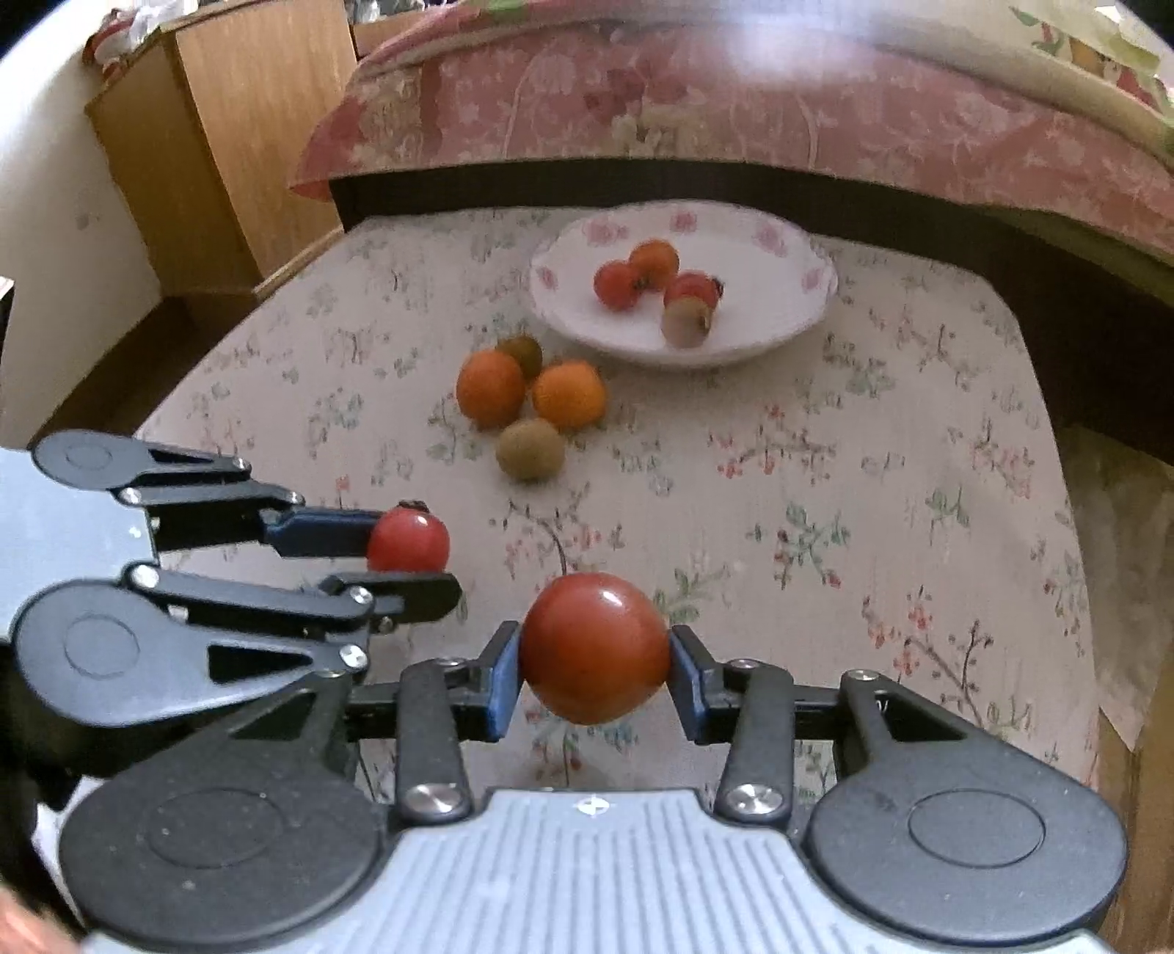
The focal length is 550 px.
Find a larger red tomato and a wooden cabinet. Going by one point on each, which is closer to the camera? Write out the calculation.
Larger red tomato: at (595, 646), depth ≈ 12.6 cm
Wooden cabinet: at (243, 147), depth ≈ 58.8 cm
Comparison: 12.6 < 58.8
Answer: larger red tomato
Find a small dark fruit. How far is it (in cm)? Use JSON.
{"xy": [523, 353], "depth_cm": 27.6}
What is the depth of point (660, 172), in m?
0.36
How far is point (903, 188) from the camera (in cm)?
29.5
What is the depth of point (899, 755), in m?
0.06
